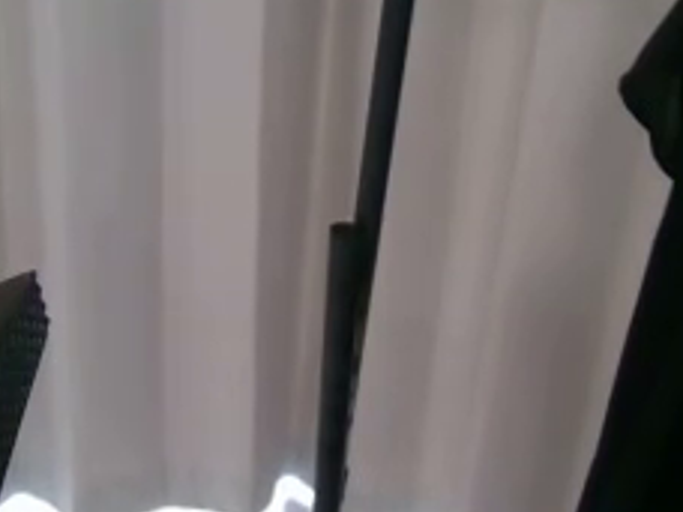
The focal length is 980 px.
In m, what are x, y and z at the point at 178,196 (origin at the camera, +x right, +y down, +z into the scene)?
(-0.216, -0.077, 1.307)

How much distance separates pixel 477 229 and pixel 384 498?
1.581 ft

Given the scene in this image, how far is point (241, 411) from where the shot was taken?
4.679 feet

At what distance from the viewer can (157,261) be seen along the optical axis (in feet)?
4.485

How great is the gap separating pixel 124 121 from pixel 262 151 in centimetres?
17.8

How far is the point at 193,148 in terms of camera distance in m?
1.264

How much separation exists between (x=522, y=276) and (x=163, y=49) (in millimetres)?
529

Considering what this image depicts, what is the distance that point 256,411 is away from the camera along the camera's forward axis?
143.2 cm

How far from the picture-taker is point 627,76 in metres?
0.855

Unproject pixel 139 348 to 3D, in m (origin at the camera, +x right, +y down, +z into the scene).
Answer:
(-0.291, 0.137, 1.406)

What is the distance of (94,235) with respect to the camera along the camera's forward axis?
52.29 inches

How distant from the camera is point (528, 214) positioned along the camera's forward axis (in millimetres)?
1217

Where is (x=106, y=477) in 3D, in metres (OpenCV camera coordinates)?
(-0.357, 0.340, 1.462)

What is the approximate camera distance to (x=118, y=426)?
1.434m

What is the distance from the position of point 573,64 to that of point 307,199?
378 mm

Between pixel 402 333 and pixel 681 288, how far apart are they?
2.072 feet

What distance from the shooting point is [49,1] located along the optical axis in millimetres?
1174

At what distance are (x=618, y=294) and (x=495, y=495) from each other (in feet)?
1.198
